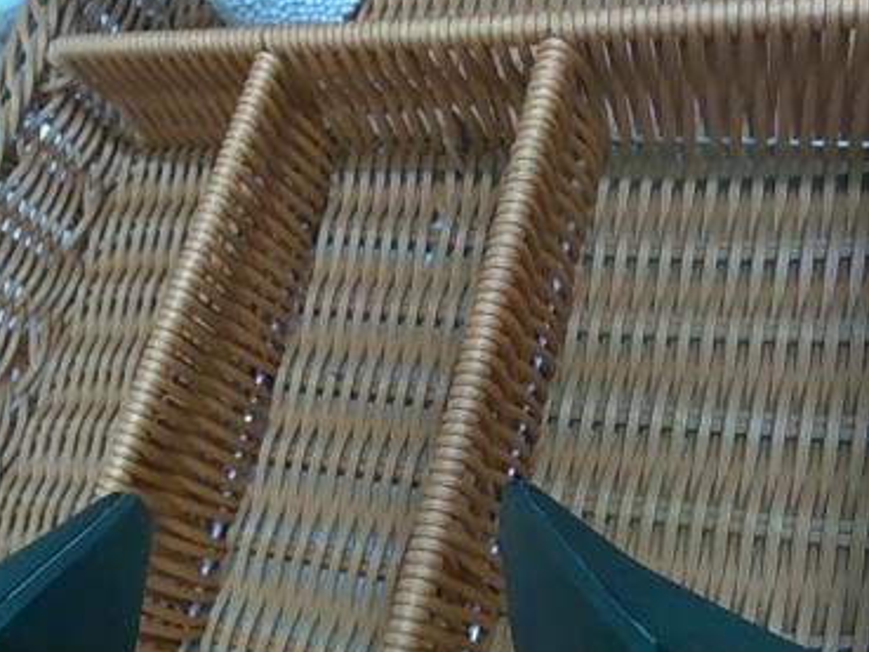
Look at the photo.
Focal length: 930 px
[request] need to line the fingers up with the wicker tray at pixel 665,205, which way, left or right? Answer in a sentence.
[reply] To center on the wicker tray at pixel 665,205, the arm must translate right.
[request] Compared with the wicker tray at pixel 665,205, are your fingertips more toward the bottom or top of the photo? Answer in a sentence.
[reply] The fingertips are nearer the bottom of the photo than the wicker tray at pixel 665,205.
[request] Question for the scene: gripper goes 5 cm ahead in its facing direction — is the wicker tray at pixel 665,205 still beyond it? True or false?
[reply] true
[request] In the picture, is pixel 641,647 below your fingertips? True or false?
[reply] True.
